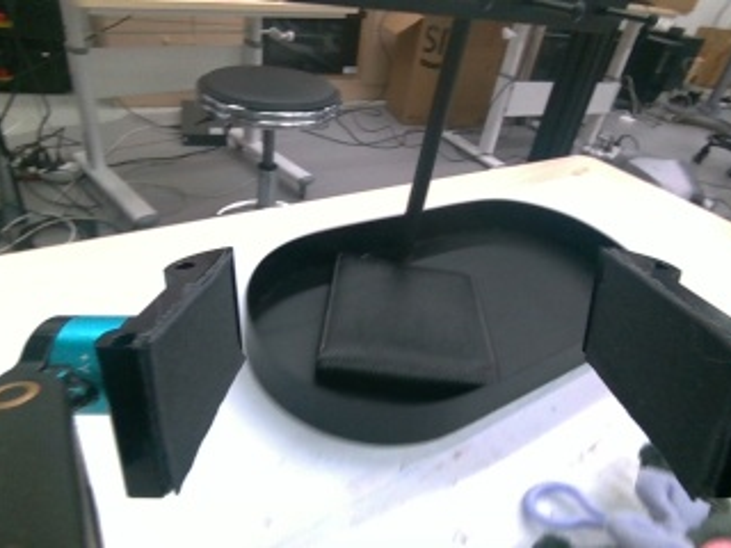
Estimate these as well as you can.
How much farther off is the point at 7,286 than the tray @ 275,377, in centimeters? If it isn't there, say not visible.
5.4 cm
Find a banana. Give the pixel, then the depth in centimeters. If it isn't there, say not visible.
not visible
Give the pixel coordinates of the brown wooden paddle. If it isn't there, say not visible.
not visible
